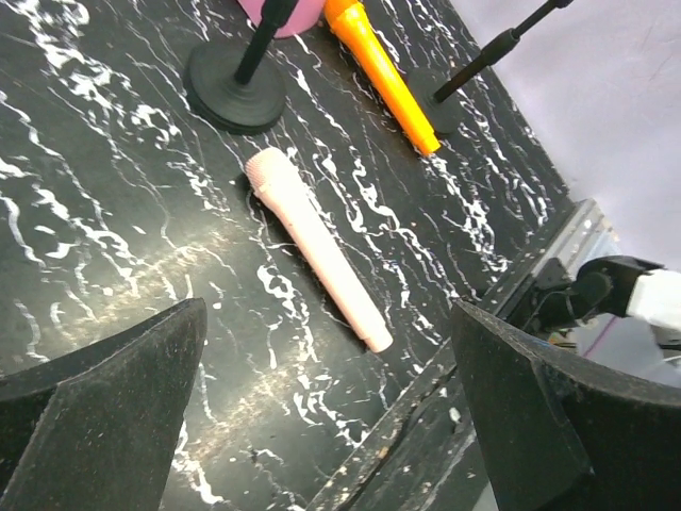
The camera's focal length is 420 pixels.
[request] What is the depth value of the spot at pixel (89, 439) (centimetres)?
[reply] 7.8cm
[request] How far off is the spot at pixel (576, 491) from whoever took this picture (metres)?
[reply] 0.076m
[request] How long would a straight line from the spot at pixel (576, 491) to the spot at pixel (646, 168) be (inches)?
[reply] 30.9in
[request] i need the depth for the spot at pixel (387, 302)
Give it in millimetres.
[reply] 478mm
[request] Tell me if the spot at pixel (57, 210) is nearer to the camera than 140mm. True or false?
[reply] false
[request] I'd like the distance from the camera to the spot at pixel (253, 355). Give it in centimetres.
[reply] 38.7cm
